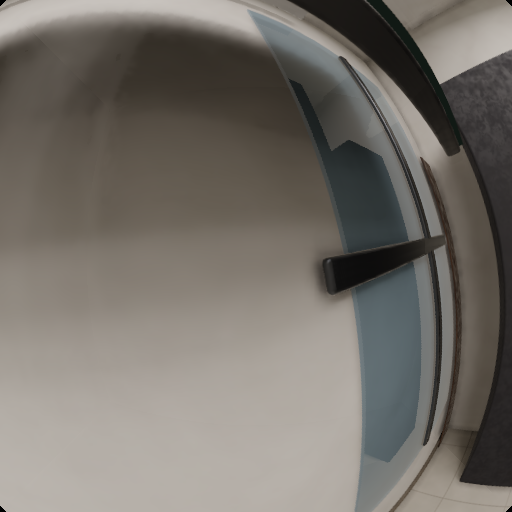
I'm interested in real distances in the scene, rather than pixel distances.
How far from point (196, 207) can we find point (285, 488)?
498 mm

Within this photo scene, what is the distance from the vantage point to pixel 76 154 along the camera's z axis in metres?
0.18

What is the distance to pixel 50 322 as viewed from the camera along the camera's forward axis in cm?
14.5

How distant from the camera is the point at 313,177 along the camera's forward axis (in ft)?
1.23

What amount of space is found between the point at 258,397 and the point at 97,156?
0.37 metres

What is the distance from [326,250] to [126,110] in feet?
1.28

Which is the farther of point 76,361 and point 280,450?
point 280,450

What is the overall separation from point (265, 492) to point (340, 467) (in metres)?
0.20

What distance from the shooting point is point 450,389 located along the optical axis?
0.86 meters

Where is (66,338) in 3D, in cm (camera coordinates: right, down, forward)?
(-19.8, 8.6, 15.2)

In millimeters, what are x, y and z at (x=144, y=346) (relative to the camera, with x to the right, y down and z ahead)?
(-119, 96, 195)

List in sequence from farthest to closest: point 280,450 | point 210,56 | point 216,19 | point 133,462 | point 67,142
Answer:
point 216,19 > point 210,56 > point 280,450 > point 67,142 > point 133,462

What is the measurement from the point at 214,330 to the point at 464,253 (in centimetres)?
160.3

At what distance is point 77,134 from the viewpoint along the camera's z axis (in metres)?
0.18

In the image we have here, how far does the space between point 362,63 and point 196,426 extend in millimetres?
2258

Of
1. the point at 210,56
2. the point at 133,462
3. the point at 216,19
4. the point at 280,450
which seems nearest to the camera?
the point at 133,462

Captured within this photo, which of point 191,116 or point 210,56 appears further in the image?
point 210,56

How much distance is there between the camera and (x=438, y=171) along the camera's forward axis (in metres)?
1.03

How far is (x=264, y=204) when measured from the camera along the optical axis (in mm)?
306

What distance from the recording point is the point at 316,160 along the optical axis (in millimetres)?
392

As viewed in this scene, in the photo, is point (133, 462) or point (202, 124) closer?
point (133, 462)

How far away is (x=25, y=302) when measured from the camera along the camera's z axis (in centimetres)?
13.2

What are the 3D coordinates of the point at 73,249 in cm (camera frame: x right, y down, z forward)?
(-19.6, -0.7, 17.3)
